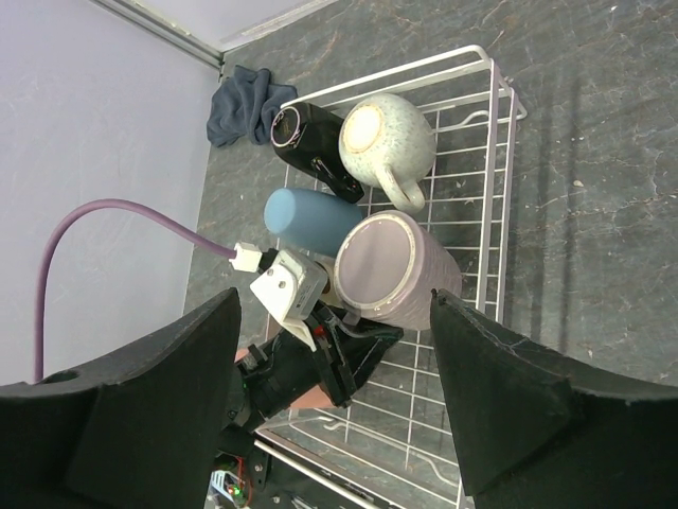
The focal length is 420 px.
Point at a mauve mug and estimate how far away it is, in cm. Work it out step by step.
Position in the image: (389, 265)
Edge pixels: (359, 314), (430, 235)
Span in the image = sqrt((430 - 359)**2 + (314 - 235)**2) = 106 px
Physical span ~ 9.2 cm
Distance from the camera = focal length * physical span / span in the image = 420 * 9.2 / 106 = 36.5 cm
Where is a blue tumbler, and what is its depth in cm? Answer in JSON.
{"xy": [311, 220], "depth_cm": 45.7}
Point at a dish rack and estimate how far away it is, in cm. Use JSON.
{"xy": [392, 439], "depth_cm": 48.8}
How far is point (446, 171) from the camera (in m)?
0.498
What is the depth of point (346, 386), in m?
0.372
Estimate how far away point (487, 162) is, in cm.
35.1
